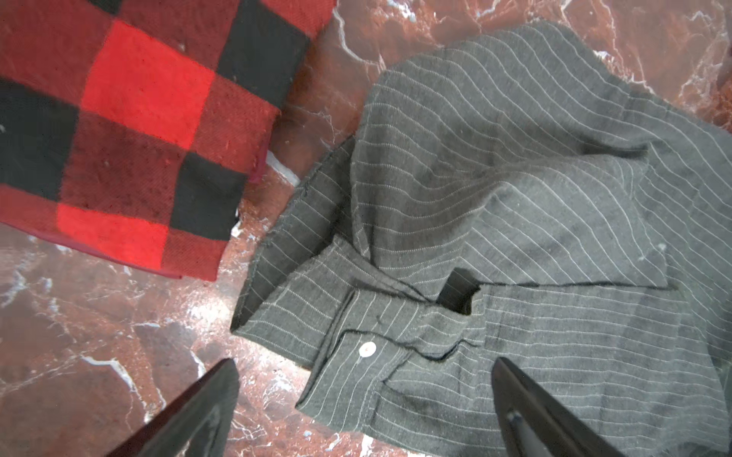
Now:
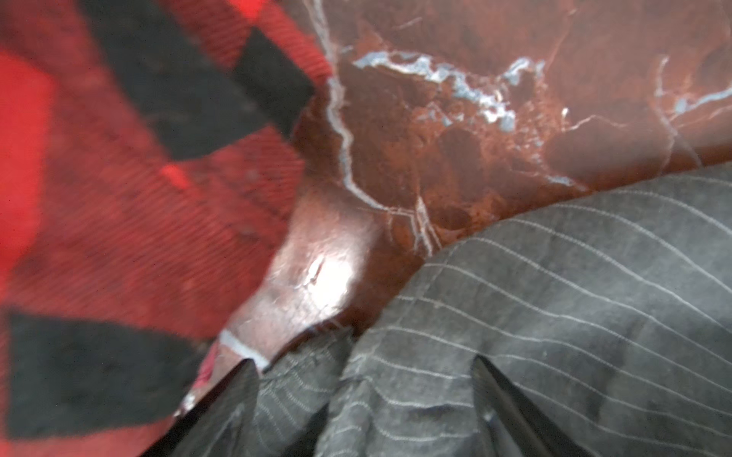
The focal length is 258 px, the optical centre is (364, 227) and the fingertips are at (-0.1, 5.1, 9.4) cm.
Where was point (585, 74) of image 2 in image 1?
out of view
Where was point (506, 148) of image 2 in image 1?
[415, 30]
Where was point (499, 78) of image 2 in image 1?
out of view
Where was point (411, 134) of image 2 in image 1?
[371, 21]
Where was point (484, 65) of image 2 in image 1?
out of view
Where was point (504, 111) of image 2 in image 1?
[410, 12]
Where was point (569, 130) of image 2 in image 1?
[438, 22]
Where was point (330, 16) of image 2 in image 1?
out of view
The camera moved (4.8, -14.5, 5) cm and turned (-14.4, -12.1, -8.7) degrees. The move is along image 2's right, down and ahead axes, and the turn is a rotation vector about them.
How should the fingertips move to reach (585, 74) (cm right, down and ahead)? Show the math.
Same point in image 1: out of view, so can't triangulate
Depth by eye ≈ 8.1 cm
Right of the camera ≈ 7.0 cm
Down from the camera ≈ -4.5 cm
From the fingertips = (right, down, depth) - fingertips = (7.0, -4.5, 8.1) - (-0.1, 5.1, 9.4) = (7.1, -9.6, -1.3) cm
Would the fingertips close on that exact spot? no
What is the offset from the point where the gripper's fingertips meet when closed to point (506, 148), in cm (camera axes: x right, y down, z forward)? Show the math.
Same point in image 1: (415, 30)
Lens distortion: small, but non-square pixels can throw off triangulation
Depth by eye ≈ 9.0 cm
Right of the camera ≈ 5.0 cm
Down from the camera ≈ -2.6 cm
From the fingertips = (right, down, depth) - fingertips = (5.0, -2.6, 9.0) - (-0.1, 5.1, 9.4) = (5.1, -7.7, -0.4) cm
Would the fingertips close on that exact spot? no
